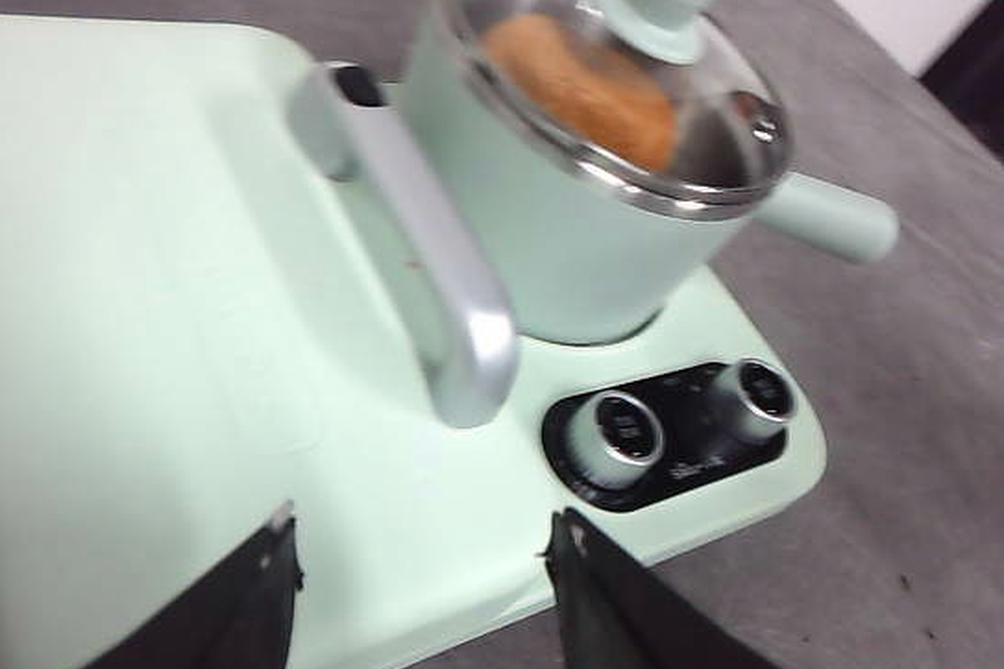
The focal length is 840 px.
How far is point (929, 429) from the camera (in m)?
0.515
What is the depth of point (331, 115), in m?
0.291
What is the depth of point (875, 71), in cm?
83.3
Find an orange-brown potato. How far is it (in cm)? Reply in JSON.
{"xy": [583, 84], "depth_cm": 33.3}
